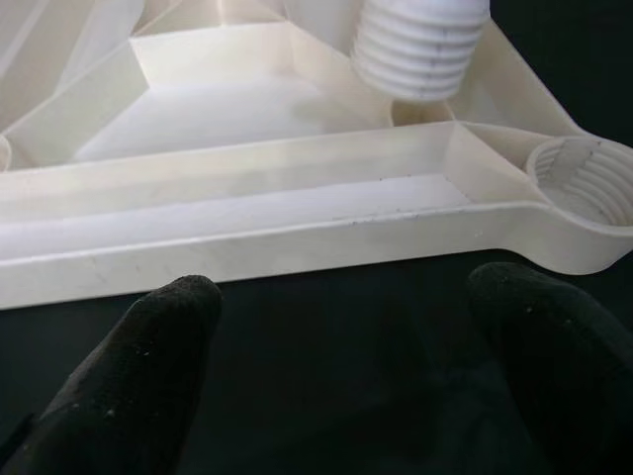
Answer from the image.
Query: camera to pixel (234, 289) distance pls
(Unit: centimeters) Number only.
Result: 17.4
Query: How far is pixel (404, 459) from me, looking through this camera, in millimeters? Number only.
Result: 136
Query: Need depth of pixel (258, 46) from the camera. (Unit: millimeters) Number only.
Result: 262
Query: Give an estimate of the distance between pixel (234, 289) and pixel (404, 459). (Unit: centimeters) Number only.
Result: 9.2
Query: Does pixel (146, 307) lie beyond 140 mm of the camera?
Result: no
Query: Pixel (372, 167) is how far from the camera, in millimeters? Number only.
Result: 196
